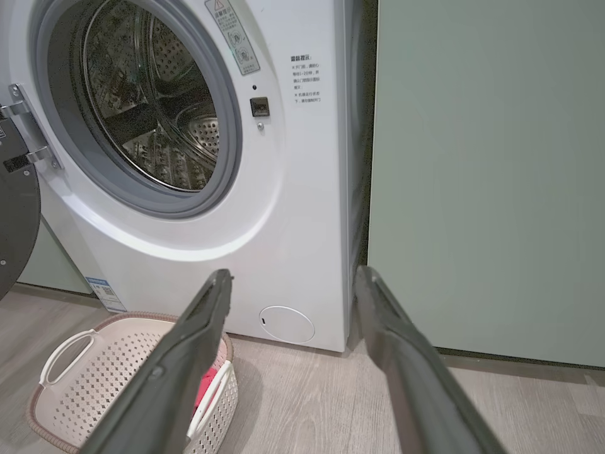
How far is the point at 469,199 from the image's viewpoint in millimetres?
376

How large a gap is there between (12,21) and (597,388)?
1.106 meters

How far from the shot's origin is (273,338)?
63.6 cm

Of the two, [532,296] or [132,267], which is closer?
[532,296]

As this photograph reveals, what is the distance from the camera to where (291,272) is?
51.0 centimetres

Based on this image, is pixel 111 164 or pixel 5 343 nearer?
pixel 111 164

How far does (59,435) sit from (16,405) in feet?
0.869

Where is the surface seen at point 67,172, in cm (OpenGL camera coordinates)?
(-42.4, 9.8, -53.0)

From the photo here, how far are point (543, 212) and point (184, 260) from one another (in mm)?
544

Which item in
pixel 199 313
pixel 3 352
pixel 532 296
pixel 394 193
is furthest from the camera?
pixel 3 352

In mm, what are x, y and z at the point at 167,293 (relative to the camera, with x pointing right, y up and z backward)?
(-285, -143, -637)

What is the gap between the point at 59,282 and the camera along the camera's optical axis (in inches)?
29.22

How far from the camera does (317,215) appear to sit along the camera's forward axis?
43.2 cm

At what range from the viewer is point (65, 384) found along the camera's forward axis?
0.491 meters

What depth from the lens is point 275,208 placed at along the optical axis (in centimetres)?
44.2

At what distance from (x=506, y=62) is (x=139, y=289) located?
0.727m

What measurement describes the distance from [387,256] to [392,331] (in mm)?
390

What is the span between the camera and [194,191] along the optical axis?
57.0cm

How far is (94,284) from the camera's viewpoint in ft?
2.295

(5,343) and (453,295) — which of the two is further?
(5,343)

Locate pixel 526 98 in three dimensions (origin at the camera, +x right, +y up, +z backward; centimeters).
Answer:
(22.1, 12.7, -30.4)

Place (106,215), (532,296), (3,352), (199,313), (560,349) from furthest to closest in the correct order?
(3,352), (106,215), (560,349), (532,296), (199,313)

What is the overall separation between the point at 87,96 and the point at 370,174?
0.504 m
